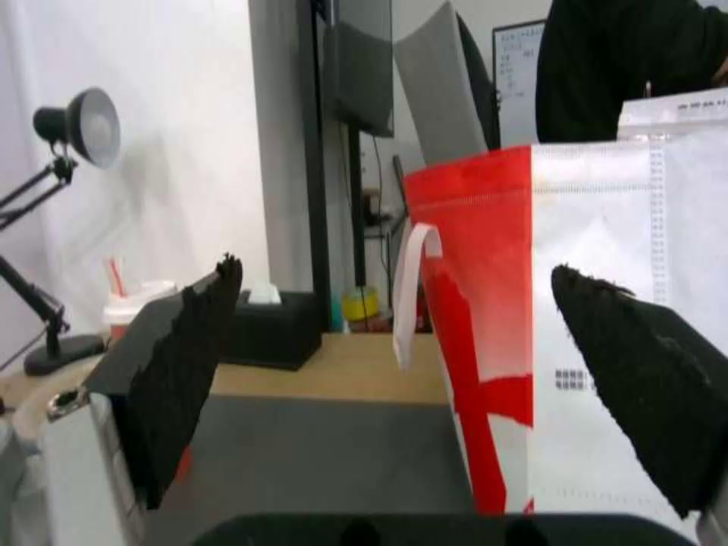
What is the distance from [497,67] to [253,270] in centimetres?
226.9

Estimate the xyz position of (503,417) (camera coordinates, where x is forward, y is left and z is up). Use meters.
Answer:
(0.296, -0.112, -0.087)

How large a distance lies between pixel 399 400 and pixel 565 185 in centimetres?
42.7

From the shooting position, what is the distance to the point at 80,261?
1041 mm

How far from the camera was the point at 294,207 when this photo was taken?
1058 millimetres

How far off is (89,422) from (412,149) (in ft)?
9.75

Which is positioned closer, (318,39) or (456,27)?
(318,39)

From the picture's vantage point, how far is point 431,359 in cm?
75.6

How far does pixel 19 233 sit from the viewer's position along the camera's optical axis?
1012 mm

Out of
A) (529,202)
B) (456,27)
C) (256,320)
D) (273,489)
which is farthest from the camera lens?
(456,27)

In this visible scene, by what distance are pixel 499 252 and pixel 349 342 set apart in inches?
23.44

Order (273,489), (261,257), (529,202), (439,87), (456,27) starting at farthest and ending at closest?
(439,87)
(456,27)
(261,257)
(273,489)
(529,202)

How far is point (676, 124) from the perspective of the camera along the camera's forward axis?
1.355ft

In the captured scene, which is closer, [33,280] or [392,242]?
[33,280]

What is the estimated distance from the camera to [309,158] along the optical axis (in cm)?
97.7

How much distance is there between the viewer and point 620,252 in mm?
267

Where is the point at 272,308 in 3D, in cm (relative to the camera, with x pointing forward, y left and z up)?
(75.1, 18.7, -5.3)

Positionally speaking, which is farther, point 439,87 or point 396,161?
point 396,161

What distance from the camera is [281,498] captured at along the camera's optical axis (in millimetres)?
450

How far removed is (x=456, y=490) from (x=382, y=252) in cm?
163.0

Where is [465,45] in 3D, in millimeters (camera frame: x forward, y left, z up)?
(1574, -437, 736)

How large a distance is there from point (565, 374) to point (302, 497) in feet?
1.06

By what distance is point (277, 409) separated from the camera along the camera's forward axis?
620 millimetres
